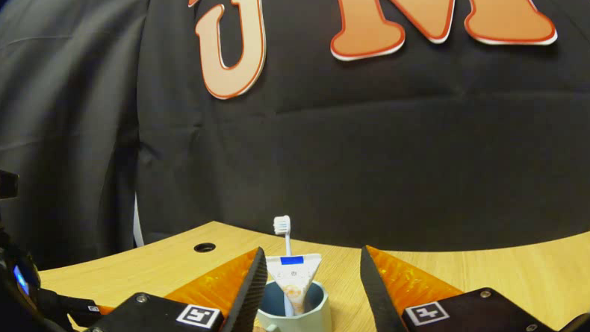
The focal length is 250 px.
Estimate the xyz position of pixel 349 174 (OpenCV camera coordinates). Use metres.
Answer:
(0.088, 0.017, 0.380)

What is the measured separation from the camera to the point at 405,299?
8.1 centimetres

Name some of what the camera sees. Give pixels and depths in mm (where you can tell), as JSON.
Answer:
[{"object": "cup", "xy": [293, 319], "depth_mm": 167}, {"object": "toothpaste", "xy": [293, 276]}]

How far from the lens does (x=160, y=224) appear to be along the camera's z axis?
676 millimetres

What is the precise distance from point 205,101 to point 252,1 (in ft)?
0.986

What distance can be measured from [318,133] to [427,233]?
0.862 ft

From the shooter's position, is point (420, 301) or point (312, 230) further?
point (312, 230)

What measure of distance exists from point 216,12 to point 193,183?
1.760 feet

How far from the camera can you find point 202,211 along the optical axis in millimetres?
661

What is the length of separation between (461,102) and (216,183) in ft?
1.897

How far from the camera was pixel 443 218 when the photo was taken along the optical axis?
0.309 metres

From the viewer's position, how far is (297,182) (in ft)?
1.468

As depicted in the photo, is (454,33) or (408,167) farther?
(408,167)

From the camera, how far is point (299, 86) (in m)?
0.382

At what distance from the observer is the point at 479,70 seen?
0.696 ft

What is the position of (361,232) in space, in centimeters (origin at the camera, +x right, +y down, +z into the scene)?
(11.7, 13.6, 40.1)

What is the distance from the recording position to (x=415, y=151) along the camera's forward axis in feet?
1.004

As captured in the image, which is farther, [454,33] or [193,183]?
[193,183]
